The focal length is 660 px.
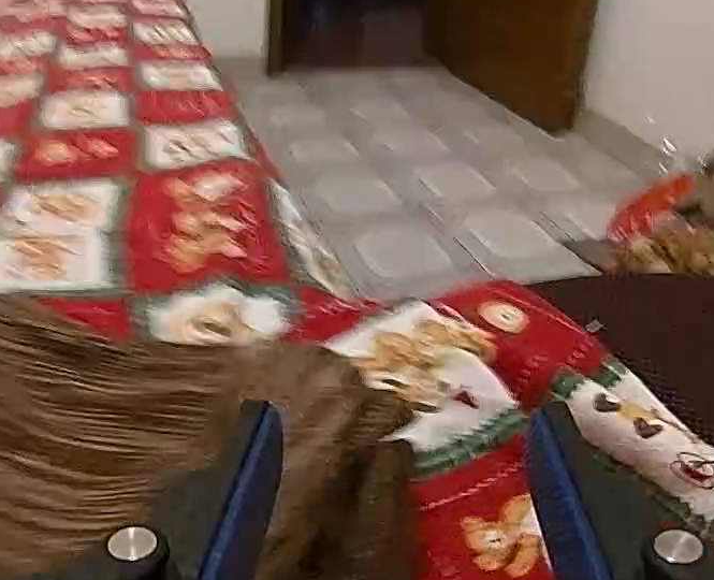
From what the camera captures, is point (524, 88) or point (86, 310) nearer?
point (86, 310)

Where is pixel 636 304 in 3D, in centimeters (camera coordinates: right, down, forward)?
(13.0, 0.8, 28.9)

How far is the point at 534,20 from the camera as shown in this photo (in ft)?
7.041

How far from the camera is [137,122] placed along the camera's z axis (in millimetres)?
522

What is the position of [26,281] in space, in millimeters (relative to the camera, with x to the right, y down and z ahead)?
(-182, -2, 331)

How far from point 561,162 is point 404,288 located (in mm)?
905

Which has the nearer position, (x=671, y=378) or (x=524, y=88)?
(x=671, y=378)

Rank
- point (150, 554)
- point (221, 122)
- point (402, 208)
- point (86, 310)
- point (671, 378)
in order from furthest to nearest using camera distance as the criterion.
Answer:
1. point (402, 208)
2. point (221, 122)
3. point (86, 310)
4. point (671, 378)
5. point (150, 554)

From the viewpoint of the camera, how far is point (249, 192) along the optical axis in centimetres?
42.7

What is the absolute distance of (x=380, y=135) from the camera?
6.794ft

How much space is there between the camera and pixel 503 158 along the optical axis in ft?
6.523

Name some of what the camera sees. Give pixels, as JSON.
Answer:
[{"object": "garment", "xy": [51, 432]}]

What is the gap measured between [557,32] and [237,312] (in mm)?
2083

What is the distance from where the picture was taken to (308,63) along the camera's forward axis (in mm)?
2683

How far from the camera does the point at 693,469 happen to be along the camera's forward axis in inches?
7.06

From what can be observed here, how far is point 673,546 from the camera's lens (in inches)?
2.74

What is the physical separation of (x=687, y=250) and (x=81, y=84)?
1.104 metres

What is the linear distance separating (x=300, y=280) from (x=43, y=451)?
183 millimetres
